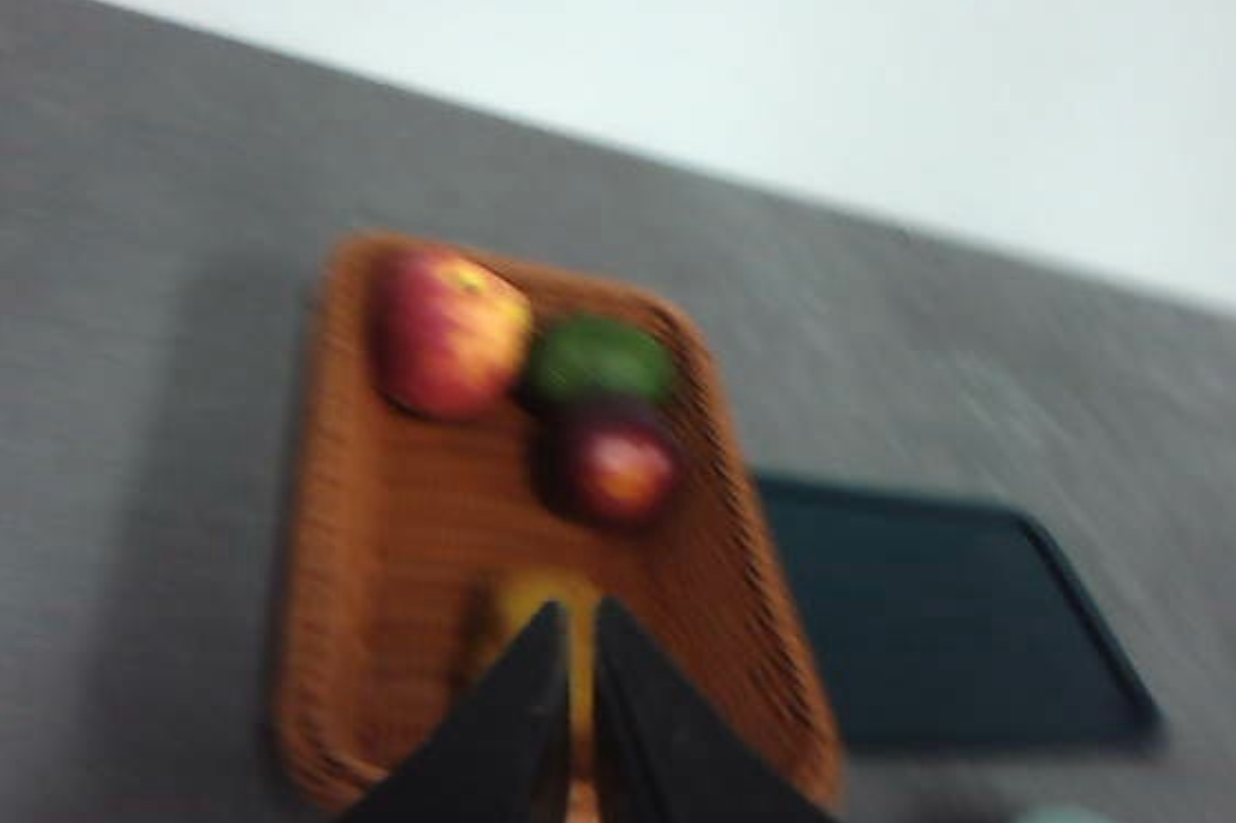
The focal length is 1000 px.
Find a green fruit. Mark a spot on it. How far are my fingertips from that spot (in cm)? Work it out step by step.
Where the fingertips would meet: at (590, 629), depth ≈ 12.3 cm
Green fruit: at (589, 353), depth ≈ 48.5 cm
Forward = object depth − fingertip depth = 48.5 − 12.3 = 36.2 cm
Right of the fingertips ≈ 0.2 cm
Down from the fingertips ≈ -4.6 cm
Distance = √(forward² + right² + down²) = √(36.2² + 0.2² + (-4.6)²) = 36.5 cm
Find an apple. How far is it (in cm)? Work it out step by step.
Location: (449, 320)
Opposite edges: (452, 249), (452, 418)
Size in pixels = 418 − 249 = 169 px
True size ≈ 7.9 cm
Distance = focal length × true size / size in pixels = 1000 × 7.9 / 169 = 46.7 cm
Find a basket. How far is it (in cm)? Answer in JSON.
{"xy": [416, 506], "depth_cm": 43.9}
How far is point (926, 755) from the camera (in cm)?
46.1
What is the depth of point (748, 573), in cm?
42.1
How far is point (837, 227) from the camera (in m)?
0.848
